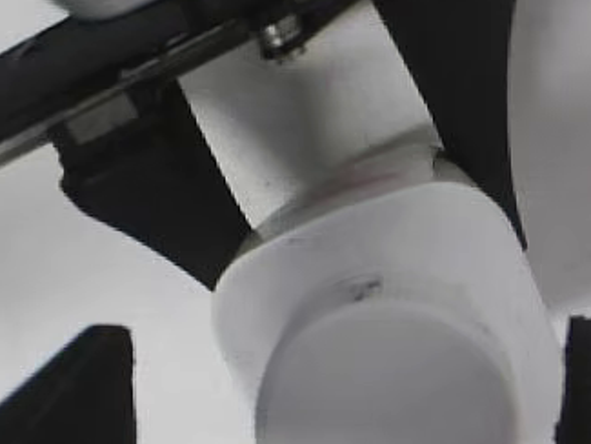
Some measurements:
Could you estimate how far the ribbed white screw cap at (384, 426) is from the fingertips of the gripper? About 1.1 cm from the ribbed white screw cap at (384, 426).
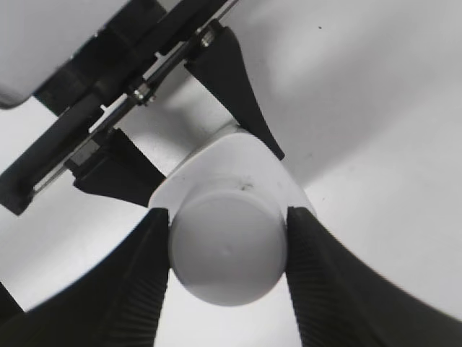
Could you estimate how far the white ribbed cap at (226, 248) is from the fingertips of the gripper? About 1.4 cm from the white ribbed cap at (226, 248).
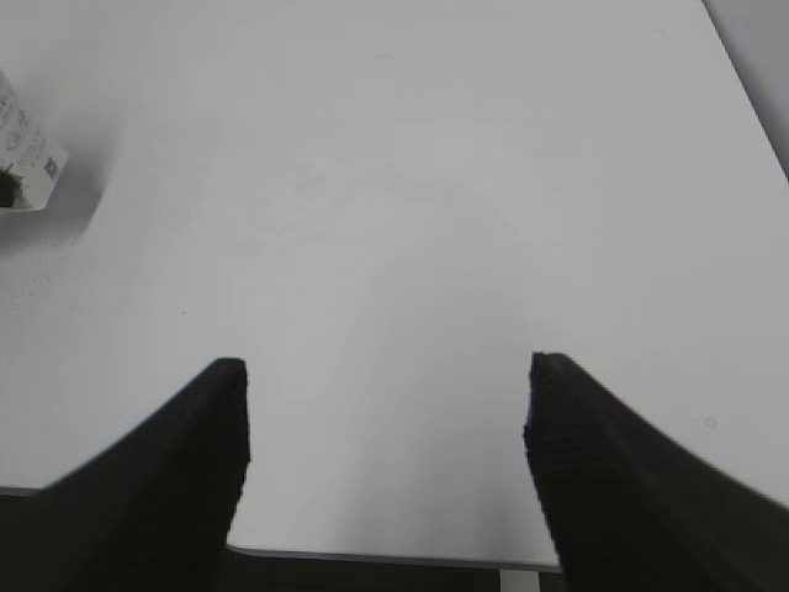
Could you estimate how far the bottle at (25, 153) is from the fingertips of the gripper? About 34.6 cm from the bottle at (25, 153).
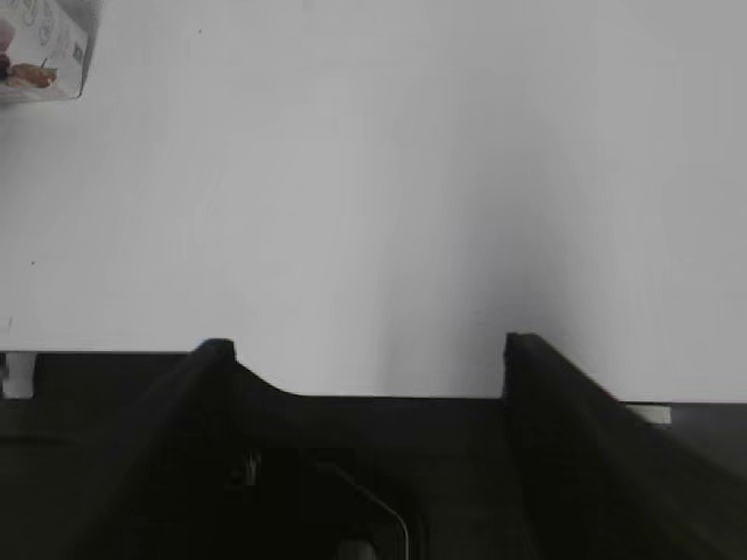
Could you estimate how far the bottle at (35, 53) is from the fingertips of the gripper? About 32.3 cm from the bottle at (35, 53).
